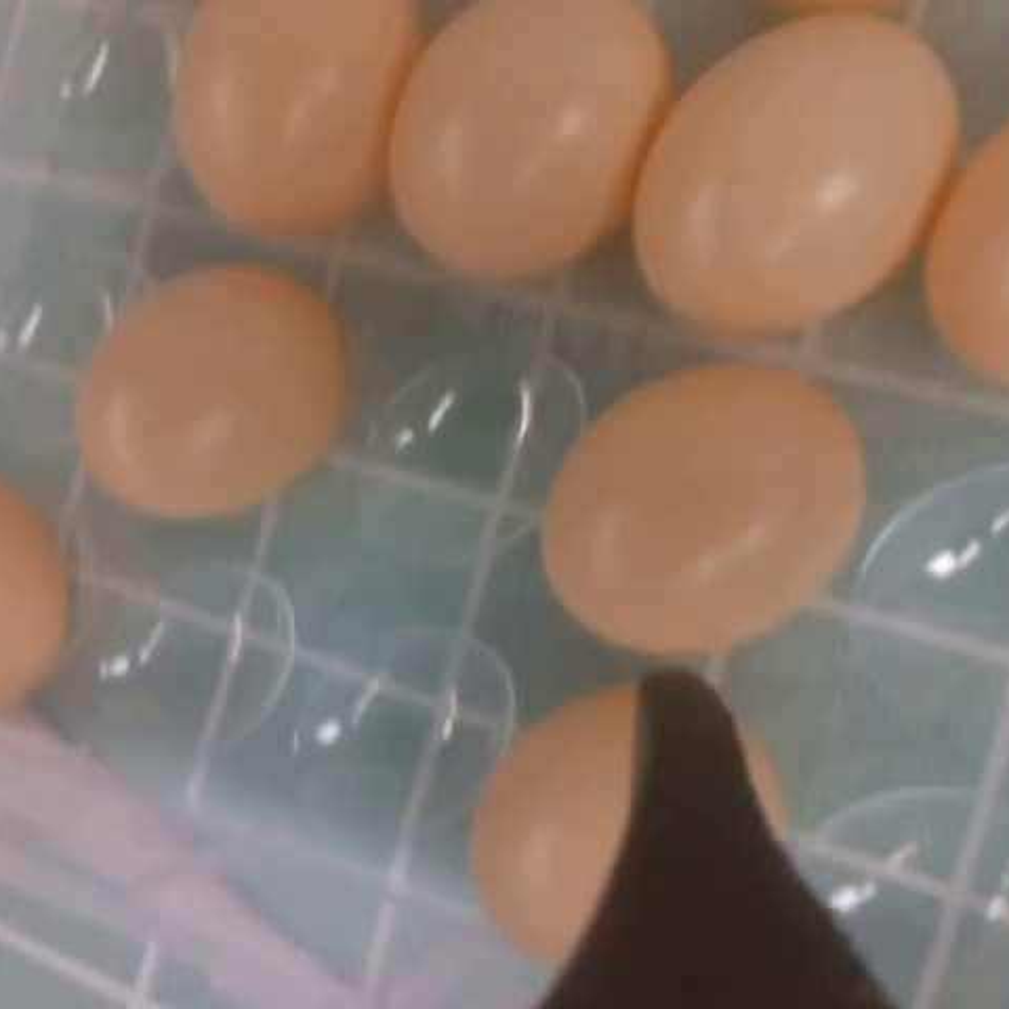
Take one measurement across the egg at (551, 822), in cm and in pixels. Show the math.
Physical size ≈ 4.3 cm
Edges: (504, 936), (607, 690)
Apparent size = √((607 − 504)² + (936 − 690)²) = 267 px
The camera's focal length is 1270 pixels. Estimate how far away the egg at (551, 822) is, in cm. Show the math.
Depth = focal length × physical size / apparent size = 1270 × 4.3 / 267 = 20.5 cm
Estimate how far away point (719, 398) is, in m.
0.20
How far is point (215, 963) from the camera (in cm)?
26.4
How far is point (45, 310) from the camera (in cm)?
28.7
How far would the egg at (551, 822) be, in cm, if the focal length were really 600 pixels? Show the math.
Depth = focal length × physical size / apparent size = 600 × 4.3 / 267 = 9.7 cm
